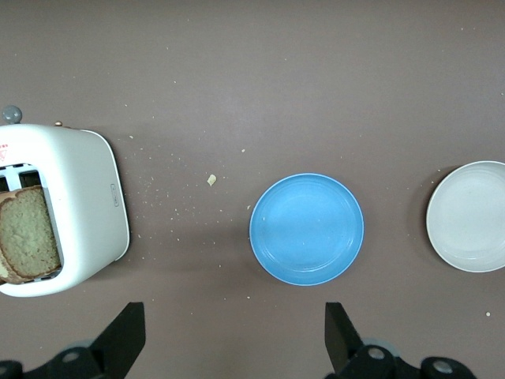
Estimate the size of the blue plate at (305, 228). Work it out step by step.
Physical size ~ 20.0 cm
Opposite edges: (266, 270), (347, 189)
Size in pixels = sqrt((347 - 266)**2 + (270 - 189)**2) = 115 px
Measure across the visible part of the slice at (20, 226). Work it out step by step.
Physical size ~ 11.3 cm
Opposite edges: (12, 191), (32, 278)
Size in pixels = sqrt((32 - 12)**2 + (278 - 191)**2) = 89 px
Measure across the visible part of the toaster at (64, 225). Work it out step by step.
Physical size ~ 22.0 cm
Opposite edges: (64, 127), (64, 289)
Size in pixels = 289 - 127 = 162 px
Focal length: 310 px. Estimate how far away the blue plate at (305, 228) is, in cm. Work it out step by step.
Distance from the camera = focal length * physical size / size in pixels = 310 * 20.0 / 115 = 53.9 cm
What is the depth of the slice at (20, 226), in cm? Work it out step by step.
Distance from the camera = focal length * physical size / size in pixels = 310 * 11.3 / 89 = 39.4 cm
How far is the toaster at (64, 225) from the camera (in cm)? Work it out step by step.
Distance from the camera = focal length * physical size / size in pixels = 310 * 22.0 / 162 = 42.1 cm
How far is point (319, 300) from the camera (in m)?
0.568
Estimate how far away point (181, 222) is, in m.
0.549
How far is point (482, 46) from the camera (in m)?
0.522
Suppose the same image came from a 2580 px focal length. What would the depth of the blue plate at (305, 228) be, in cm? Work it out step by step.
Distance from the camera = focal length * physical size / size in pixels = 2580 * 20.0 / 115 = 448.7 cm
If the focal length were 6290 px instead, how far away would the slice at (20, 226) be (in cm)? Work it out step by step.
Distance from the camera = focal length * physical size / size in pixels = 6290 * 11.3 / 89 = 798.6 cm
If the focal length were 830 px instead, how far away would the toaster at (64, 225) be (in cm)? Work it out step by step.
Distance from the camera = focal length * physical size / size in pixels = 830 * 22.0 / 162 = 112.7 cm
